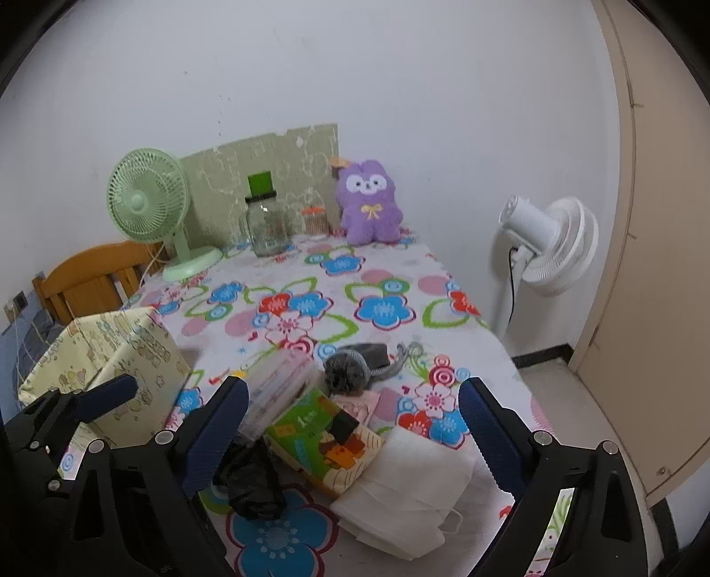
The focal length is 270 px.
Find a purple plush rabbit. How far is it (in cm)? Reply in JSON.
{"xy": [366, 189], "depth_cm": 56.3}
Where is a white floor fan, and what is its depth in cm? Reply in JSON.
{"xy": [555, 241], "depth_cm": 53.0}
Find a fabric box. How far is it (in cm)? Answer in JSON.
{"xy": [132, 341], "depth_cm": 19.4}
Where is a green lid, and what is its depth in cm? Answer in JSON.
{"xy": [260, 183], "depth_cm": 51.2}
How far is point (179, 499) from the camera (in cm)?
4.2
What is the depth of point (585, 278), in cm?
84.6
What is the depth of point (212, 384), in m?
0.273
